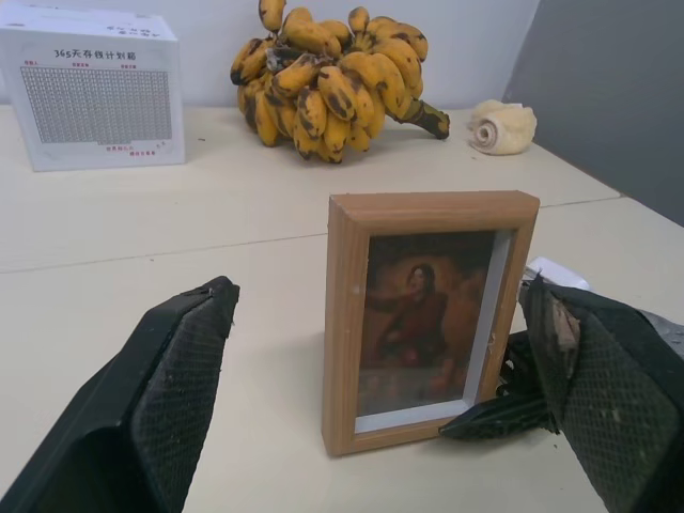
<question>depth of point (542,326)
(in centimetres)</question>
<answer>Seen from the camera, point (542,326) lies at a depth of 9.3 cm.</answer>
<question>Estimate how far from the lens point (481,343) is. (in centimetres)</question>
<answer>Relative to the camera, point (481,343) sits at a depth of 24.2 cm.</answer>
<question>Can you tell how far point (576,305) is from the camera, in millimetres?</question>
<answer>Point (576,305) lies at roughly 81 mm from the camera.</answer>
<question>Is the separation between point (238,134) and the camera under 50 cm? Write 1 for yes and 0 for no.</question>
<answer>0</answer>
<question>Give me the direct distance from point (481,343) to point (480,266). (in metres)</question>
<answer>As the crow flies, point (481,343) to point (480,266) is 0.050 m.</answer>
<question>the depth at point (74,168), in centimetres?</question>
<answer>The range from the camera to point (74,168) is 49.2 cm.</answer>
